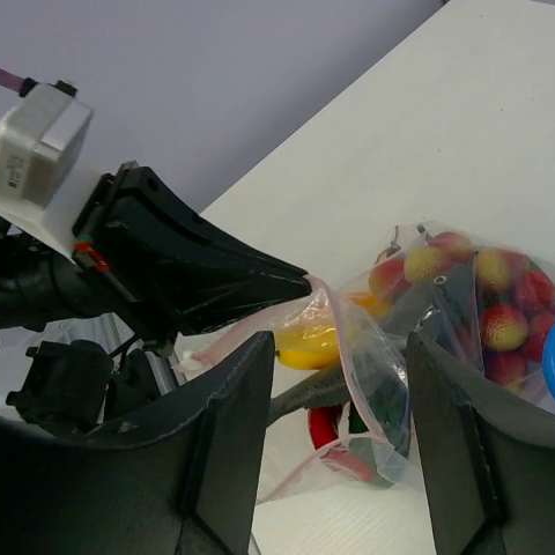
Operator: Does the TCP fall short of the bag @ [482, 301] after 300 mm along its heading?
Robot: no
Operator: By how much, and which way, is the bag off to the side of the gripper? Use a full sentence.
Robot: The off-center distance of the bag from the gripper centerline is 105 mm right.
